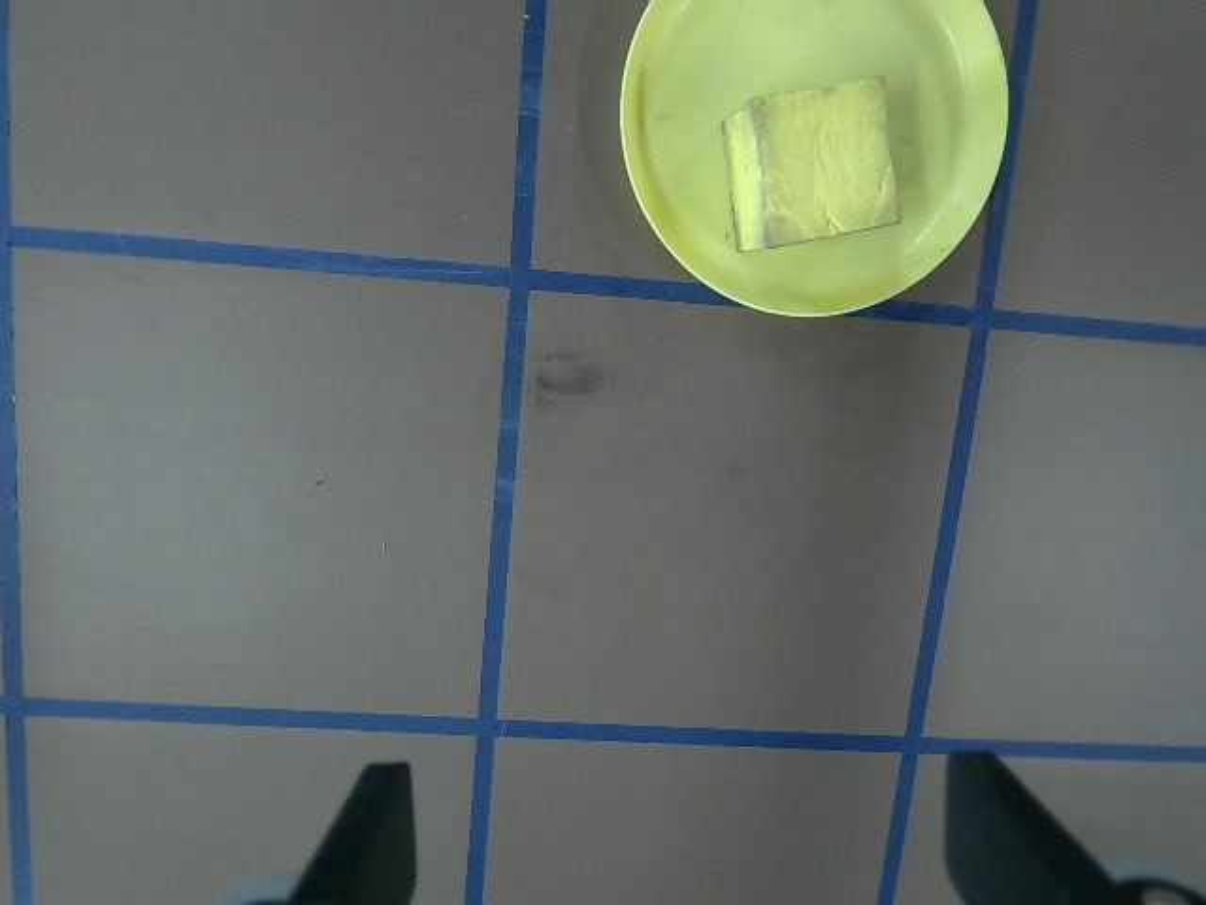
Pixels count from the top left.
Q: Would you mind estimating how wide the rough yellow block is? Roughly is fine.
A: about 3 inches
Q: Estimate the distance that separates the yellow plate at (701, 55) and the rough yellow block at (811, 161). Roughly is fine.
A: about 3 inches
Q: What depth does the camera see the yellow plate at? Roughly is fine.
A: about 16 inches
